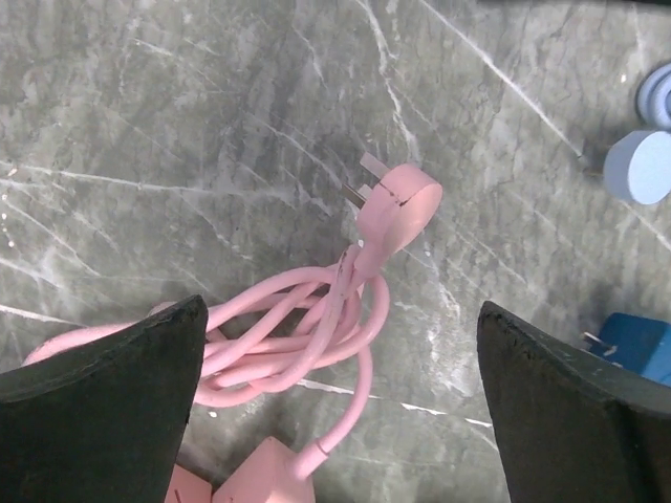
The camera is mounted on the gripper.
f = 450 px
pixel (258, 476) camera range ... 20.7 cm
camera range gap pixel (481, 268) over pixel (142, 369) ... 14.1 cm
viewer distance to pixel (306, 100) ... 22.7 cm
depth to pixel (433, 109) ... 23.5 cm
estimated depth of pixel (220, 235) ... 23.0 cm
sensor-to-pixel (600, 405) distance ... 7.0 cm
